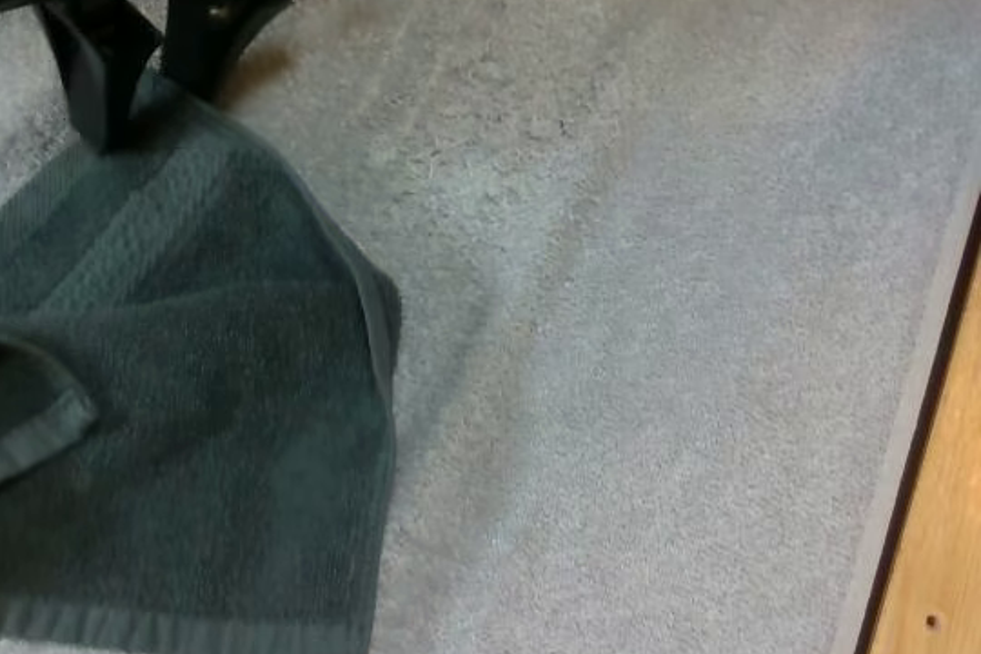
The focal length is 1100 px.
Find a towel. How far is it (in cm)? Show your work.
Pixel: (184, 407)
Edges: (96, 645), (115, 157)
Size in pixels = sqrt((115 - 96)^2 + (645 - 157)^2) = 488 px
Actual size ≈ 15.0 cm
Depth = focal length * actual size / size in pixels = 1100 * 15.0 / 488 = 33.8 cm
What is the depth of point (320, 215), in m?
0.349
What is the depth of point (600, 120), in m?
0.369
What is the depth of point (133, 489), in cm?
31.4
